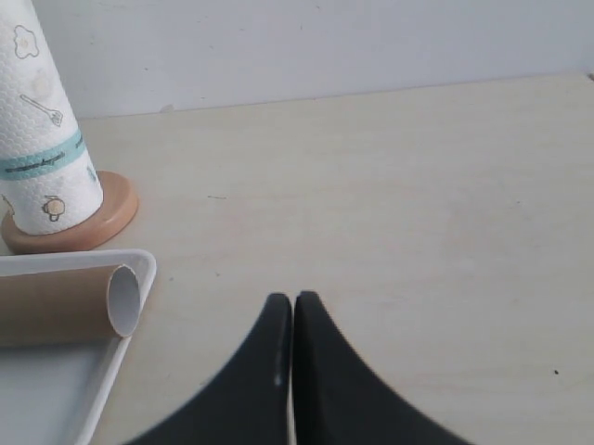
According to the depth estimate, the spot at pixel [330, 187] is 47 cm from the camera.
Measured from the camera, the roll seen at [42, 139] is 38 cm away.
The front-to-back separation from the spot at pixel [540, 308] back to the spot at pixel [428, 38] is 28 cm.
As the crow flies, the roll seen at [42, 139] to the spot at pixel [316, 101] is 38 cm.
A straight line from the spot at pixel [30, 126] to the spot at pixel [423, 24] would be 47 cm long.
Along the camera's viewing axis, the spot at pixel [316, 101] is 66 cm out.
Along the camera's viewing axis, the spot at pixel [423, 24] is 59 cm out.
